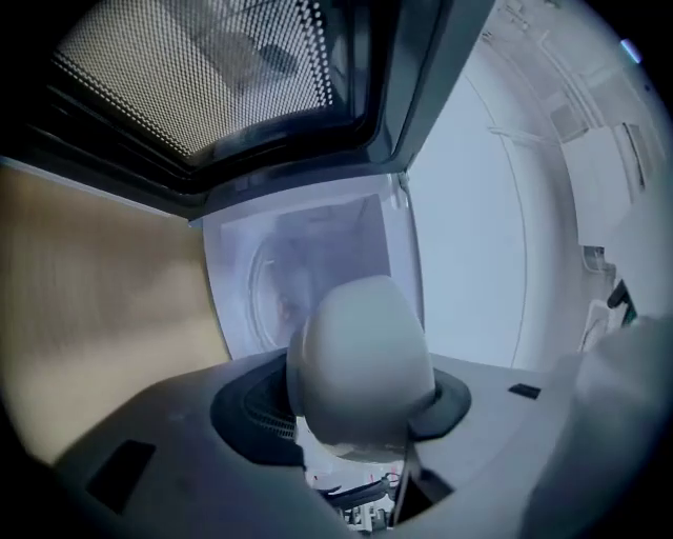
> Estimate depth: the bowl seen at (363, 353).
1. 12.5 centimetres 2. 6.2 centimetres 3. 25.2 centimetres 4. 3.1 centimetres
2.
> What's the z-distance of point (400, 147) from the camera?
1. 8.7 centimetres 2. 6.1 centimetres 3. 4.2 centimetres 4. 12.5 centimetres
1.
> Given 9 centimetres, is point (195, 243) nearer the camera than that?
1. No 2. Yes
1.
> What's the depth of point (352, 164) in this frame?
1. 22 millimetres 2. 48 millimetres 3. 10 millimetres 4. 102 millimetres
4.
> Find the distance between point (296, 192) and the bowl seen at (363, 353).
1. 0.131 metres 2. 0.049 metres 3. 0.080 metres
1.
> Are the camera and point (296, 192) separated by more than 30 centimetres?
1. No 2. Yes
1.
